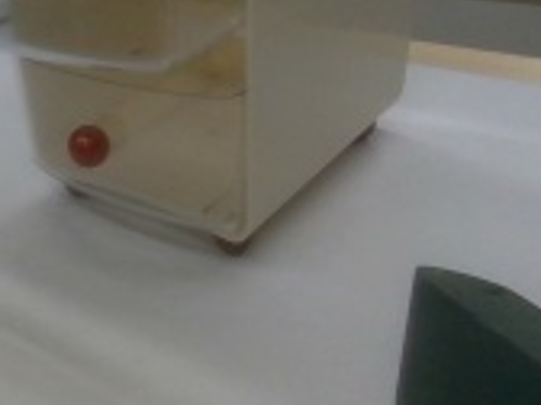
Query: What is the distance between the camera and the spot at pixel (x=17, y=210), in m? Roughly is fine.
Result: about 0.34 m
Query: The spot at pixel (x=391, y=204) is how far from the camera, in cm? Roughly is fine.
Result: about 36 cm
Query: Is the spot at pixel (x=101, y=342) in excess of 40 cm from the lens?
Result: no
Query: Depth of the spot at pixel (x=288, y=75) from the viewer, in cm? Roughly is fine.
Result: about 29 cm
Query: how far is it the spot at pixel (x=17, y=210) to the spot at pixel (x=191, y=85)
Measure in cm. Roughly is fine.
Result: about 14 cm
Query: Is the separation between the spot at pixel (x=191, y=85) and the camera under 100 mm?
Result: no
